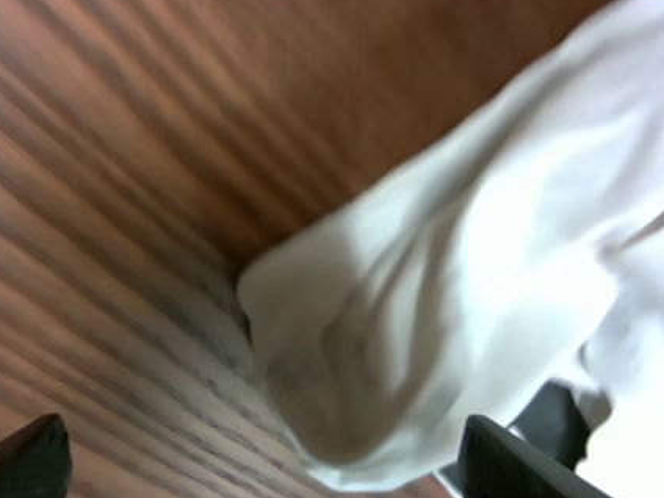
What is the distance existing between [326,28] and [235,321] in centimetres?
6.5

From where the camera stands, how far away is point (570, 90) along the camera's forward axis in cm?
12.7

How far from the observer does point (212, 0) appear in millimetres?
88

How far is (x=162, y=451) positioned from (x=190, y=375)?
0.077ft

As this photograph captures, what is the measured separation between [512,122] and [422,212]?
0.097ft

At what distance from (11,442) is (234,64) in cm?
7.5

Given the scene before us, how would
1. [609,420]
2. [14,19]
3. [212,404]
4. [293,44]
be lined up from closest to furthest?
[14,19]
[293,44]
[212,404]
[609,420]

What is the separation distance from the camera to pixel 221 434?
128 mm

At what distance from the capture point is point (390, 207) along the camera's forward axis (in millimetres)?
122

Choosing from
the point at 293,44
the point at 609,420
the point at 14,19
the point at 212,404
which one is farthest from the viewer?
the point at 609,420

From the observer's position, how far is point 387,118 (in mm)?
113

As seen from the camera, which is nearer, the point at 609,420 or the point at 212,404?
the point at 212,404

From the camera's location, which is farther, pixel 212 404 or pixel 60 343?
pixel 212 404

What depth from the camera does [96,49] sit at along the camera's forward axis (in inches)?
3.25

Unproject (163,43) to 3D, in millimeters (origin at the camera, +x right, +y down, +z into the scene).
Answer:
(-30, -36, 87)

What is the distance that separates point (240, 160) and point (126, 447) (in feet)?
0.244

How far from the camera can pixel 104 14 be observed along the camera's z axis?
8.1 cm

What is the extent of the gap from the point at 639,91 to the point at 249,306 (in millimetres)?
108

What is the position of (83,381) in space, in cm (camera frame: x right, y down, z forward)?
(-5.5, 2.9, 10.5)

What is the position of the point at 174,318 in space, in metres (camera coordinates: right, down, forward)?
(-0.035, 0.015, 0.109)

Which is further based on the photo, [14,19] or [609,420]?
[609,420]

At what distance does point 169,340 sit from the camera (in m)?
0.111

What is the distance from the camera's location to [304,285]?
120 mm
